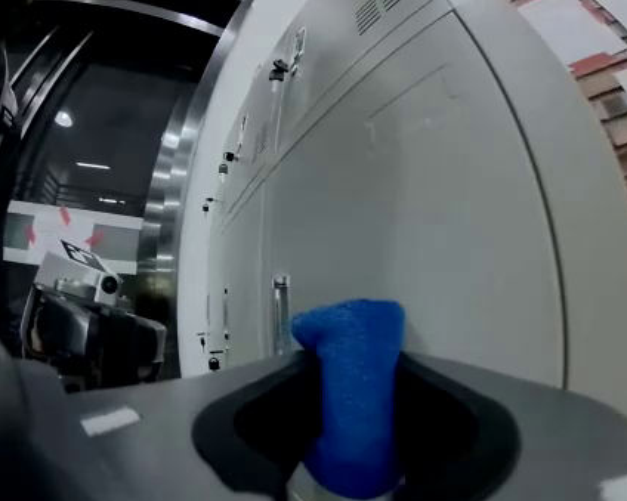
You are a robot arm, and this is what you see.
Operator: what is distance of the door located at x=442, y=209 to the camera
[centimeters] Answer in a sentence.
Robot: The distance between the lens and the door located at x=442, y=209 is 9.3 cm.
Operator: Find out if the spot at pixel x=429, y=99 is farther than 20 cm from the camera
Robot: no
Operator: Which of the spot at pixel x=457, y=334 and the spot at pixel x=219, y=353 is at the greater distance from the camera? Answer in a sentence.
Robot: Of the two, the spot at pixel x=457, y=334 and the spot at pixel x=219, y=353, the farther is the spot at pixel x=219, y=353.
